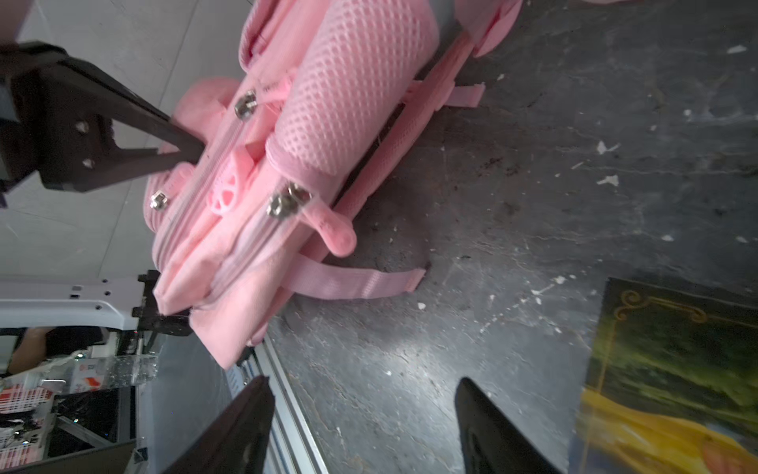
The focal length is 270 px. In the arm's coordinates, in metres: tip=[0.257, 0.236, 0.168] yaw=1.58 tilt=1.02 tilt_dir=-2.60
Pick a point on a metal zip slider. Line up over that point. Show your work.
Metal zip slider: at (293, 198)
Spot straight below the gripper: (488, 362)
Gap right in the picture ≈ -0.032 m
Gap up in the picture ≈ 0.077 m
Picture right, in the arm's axes = (cos(yaw), sin(yaw)) = (cos(1.58), sin(1.58)) = (-0.009, 1.000)
Picture up, in the arm's axes = (-sin(yaw), cos(yaw)) = (-1.000, -0.009)
Move = gap right × picture right + gap up × picture up = -0.032 × (-0.009, 1.000) + 0.077 × (-1.000, -0.009) = (-0.077, -0.033) m
Target = tip + move = (0.257, 0.236) + (-0.077, -0.033) = (0.180, 0.203) m
Length of the move = √((-0.077)² + (-0.033)²) = 0.084 m
Lined up before moving (within 0.02 m)? 0.084 ≥ 0.02, so no
